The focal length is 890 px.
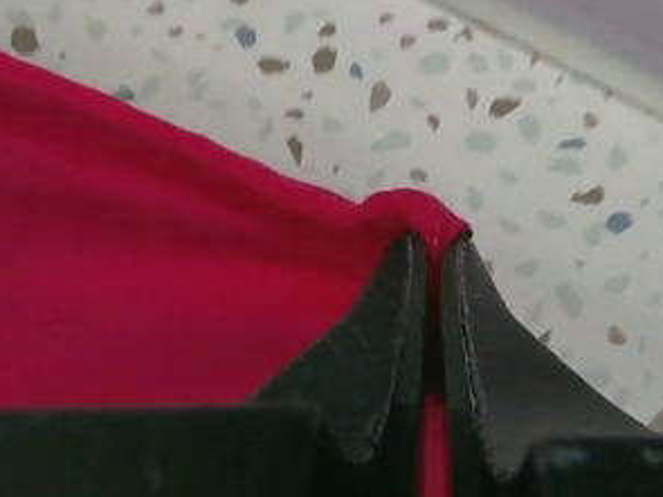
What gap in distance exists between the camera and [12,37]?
0.537m

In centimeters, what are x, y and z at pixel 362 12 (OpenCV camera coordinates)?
(1.9, -14.6, 53.8)

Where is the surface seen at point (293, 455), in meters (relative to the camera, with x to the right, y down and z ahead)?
(-0.001, 0.008, 0.038)

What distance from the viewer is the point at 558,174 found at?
500 millimetres

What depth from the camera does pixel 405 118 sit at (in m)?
0.514

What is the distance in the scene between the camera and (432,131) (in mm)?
510

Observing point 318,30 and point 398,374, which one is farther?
point 318,30

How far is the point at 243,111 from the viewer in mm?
518

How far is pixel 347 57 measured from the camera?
52.8 centimetres

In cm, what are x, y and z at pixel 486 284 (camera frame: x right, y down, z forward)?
(2.1, 0.5, 12.1)

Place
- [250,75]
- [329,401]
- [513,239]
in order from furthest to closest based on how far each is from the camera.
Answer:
[250,75], [513,239], [329,401]

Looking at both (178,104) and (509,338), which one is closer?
(509,338)

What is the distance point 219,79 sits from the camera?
52.5cm

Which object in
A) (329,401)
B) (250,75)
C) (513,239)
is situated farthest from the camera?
(250,75)

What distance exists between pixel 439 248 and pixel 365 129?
37.9 centimetres

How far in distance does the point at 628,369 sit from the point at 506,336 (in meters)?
0.392

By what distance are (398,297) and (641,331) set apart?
0.390m

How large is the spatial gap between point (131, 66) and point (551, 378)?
478 mm

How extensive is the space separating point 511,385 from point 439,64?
0.460 m

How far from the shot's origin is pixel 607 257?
483 mm

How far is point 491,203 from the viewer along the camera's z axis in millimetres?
496

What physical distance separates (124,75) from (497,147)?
0.222 meters

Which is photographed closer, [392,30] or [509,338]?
[509,338]
